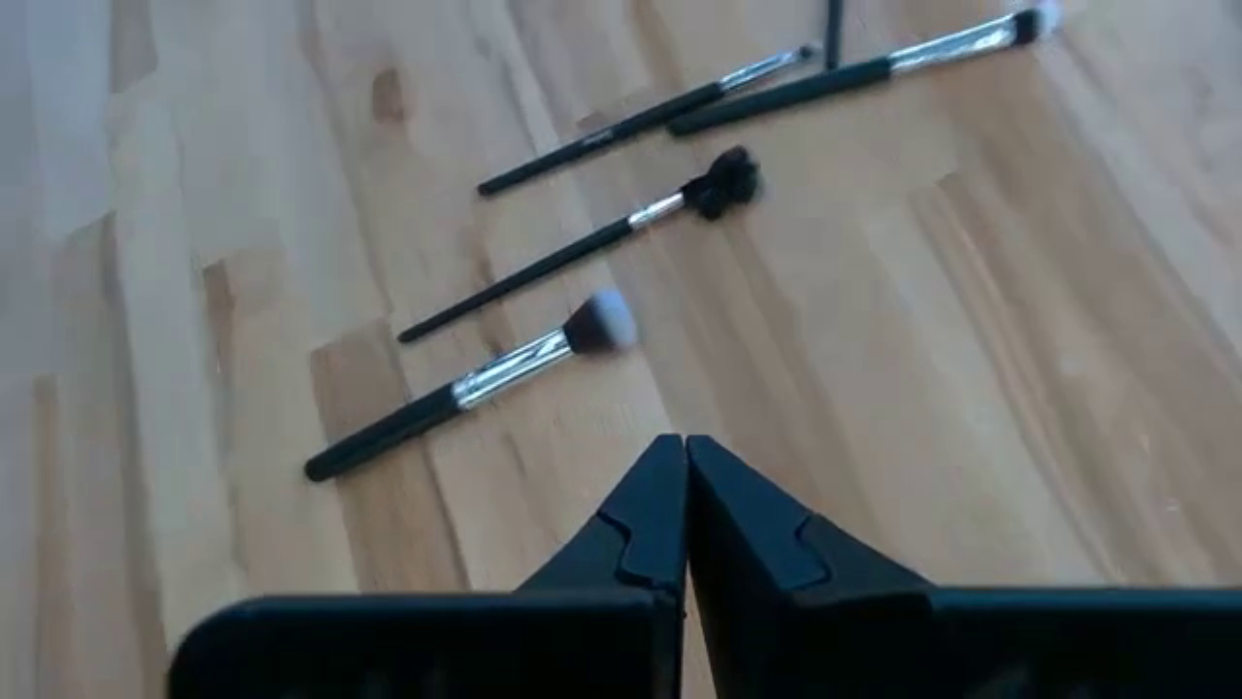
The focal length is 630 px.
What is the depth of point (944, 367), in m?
0.198
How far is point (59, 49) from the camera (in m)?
0.341
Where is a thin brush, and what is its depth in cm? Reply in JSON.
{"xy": [596, 331], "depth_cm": 22.5}
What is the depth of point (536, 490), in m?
0.221
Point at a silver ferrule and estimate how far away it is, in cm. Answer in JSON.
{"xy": [546, 350], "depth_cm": 22.9}
